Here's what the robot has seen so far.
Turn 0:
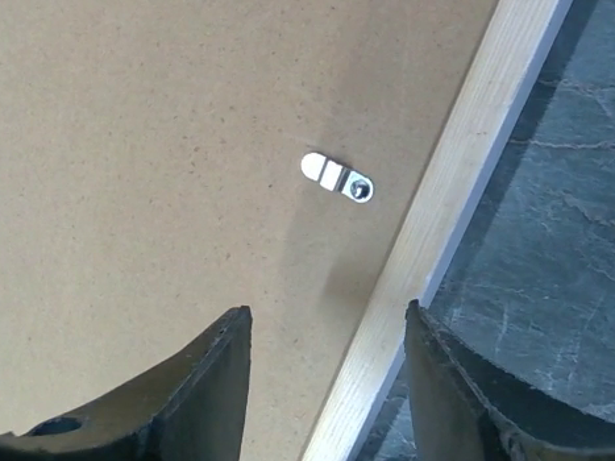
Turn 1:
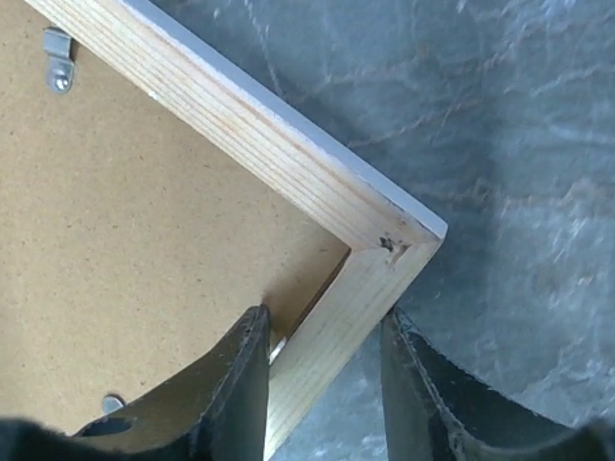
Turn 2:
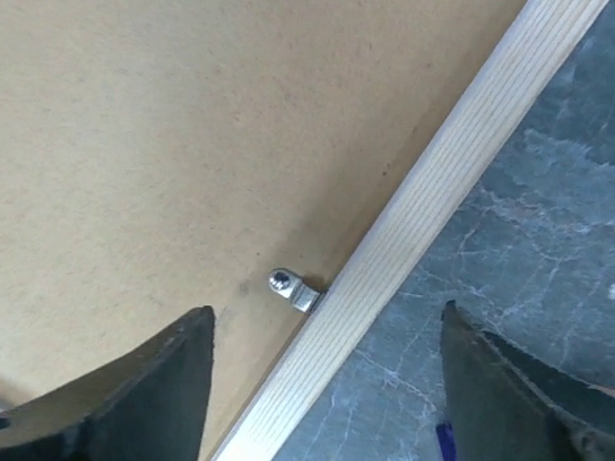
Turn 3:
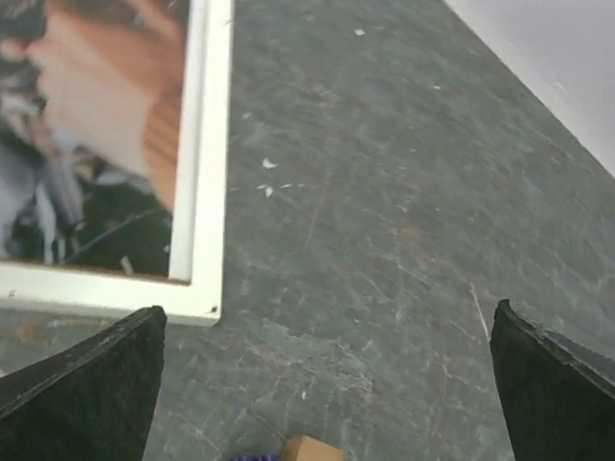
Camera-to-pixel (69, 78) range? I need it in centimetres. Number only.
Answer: 41.1
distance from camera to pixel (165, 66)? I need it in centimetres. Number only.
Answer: 44.7
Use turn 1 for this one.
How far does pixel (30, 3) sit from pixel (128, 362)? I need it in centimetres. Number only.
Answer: 10.0
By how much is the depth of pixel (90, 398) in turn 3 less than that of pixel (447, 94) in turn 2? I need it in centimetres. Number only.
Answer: 6.0
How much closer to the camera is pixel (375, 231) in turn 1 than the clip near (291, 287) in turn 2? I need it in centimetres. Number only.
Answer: 4.7
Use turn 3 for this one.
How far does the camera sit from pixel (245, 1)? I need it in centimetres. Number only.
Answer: 52.6
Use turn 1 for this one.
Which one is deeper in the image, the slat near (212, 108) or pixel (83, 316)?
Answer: pixel (83, 316)
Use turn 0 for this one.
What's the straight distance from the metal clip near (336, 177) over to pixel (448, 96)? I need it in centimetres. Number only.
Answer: 4.1
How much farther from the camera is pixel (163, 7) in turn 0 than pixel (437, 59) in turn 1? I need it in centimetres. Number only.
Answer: 6.3
